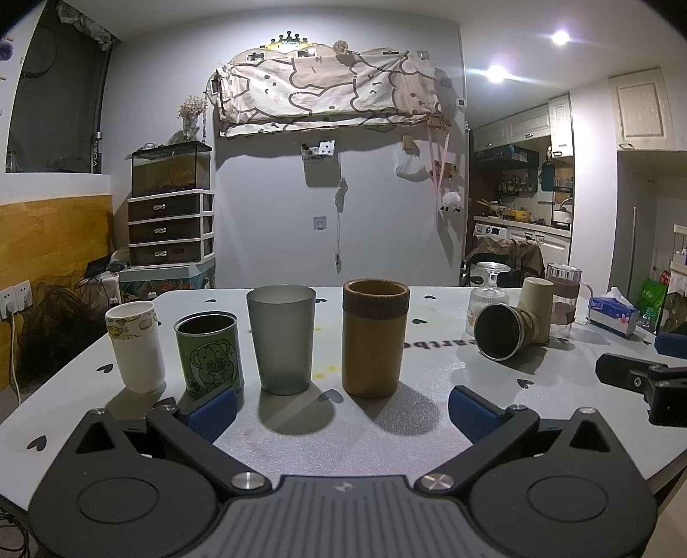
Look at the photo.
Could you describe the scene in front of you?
I'm looking across a white table with a row of four cups in front of me, and more cups, clear containers and a tissue box towards the right. Behind it is a pale wall with a patterned cloth hanging high up, and a drawer unit with a glass tank on top stands to the left. A kitchen area with cabinets is visible in the background on the right.
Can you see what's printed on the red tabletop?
The tabletop is white rather than red, and it has small dark hearts and some partly hidden lettering on it.
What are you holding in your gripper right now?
Nothing, it's empty.
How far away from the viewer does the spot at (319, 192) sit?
1.30 m
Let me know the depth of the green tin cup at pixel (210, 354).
0.32 m
